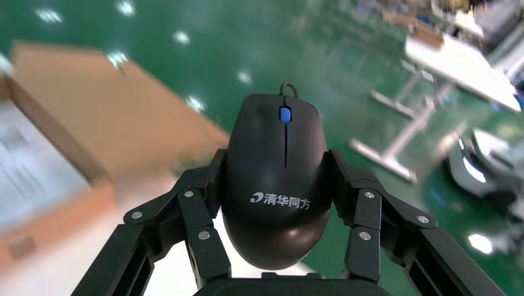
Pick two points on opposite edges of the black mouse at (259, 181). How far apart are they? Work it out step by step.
Actual size ≈ 4.9 cm
Edges: (224, 179), (322, 185)
Size in pixels = sqrt((322 - 224)^2 + (185 - 179)^2) = 98 px
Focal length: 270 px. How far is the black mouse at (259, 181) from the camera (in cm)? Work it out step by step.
Depth = focal length * actual size / size in pixels = 270 * 4.9 / 98 = 13.5 cm
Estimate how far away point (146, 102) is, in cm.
45.8
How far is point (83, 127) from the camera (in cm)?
34.1
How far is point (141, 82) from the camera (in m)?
0.51
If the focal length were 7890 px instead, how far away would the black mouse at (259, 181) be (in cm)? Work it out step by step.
Depth = focal length * actual size / size in pixels = 7890 * 4.9 / 98 = 394.5 cm
